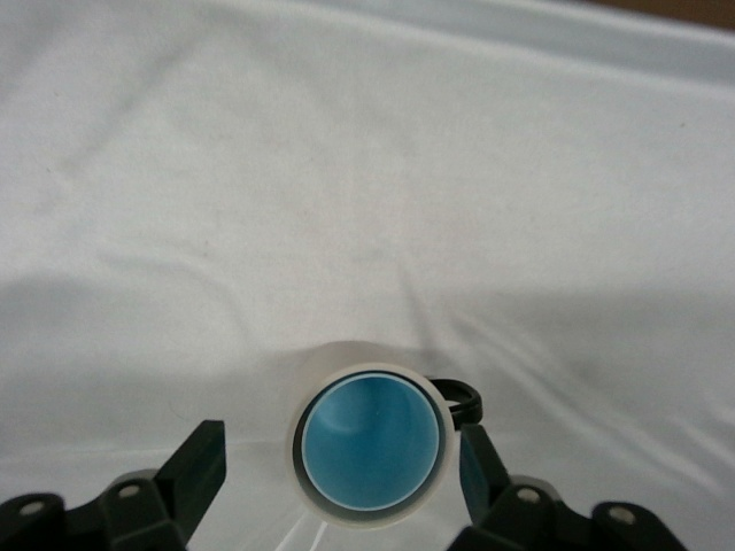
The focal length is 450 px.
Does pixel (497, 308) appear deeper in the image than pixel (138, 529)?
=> Yep.
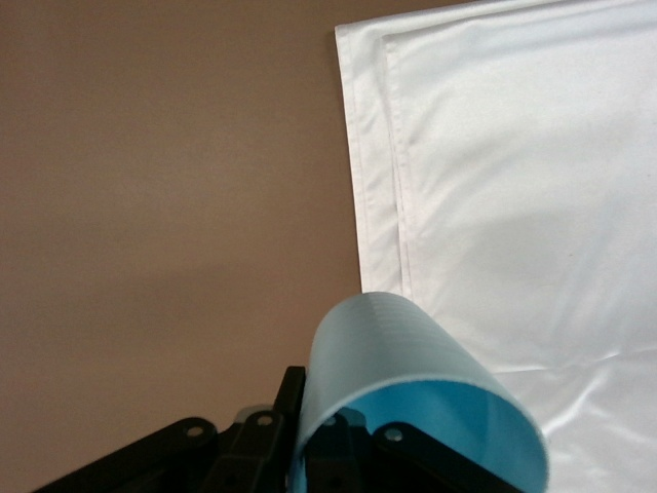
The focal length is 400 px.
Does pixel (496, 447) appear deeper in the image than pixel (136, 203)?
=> Nope.
